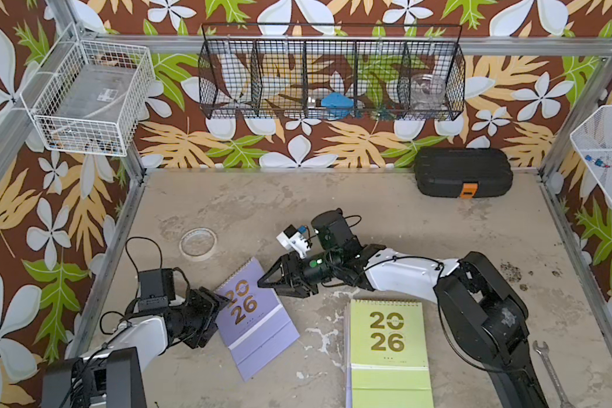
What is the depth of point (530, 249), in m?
1.07
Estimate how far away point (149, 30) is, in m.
0.94
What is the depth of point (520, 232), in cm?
110.8
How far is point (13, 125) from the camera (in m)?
0.73
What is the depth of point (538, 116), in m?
1.13
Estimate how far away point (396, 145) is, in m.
1.21
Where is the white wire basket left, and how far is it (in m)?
(89, 99), 0.867 m
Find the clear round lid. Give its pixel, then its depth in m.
(199, 243), 1.075 m
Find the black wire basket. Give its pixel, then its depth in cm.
(276, 72), 101.4 cm
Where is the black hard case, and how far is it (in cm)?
(452, 172), 116.9 cm
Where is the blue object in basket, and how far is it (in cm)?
(335, 104), 95.9 cm
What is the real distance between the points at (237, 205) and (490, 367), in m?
0.77
